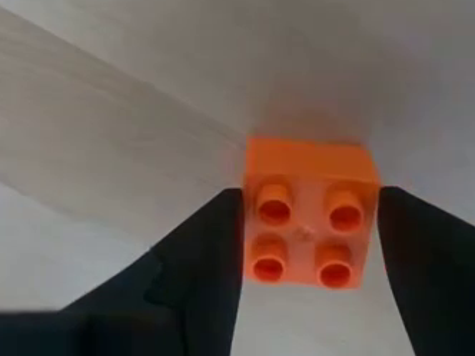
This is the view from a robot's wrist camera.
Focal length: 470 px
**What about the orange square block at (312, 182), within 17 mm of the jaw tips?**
yes

